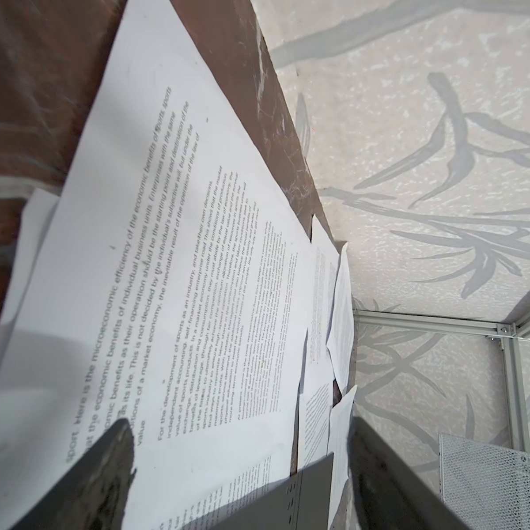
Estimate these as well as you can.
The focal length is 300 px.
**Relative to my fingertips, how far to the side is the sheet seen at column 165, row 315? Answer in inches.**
1.3 left

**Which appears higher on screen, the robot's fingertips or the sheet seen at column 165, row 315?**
the sheet seen at column 165, row 315

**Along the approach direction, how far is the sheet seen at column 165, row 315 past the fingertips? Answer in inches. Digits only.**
2.1

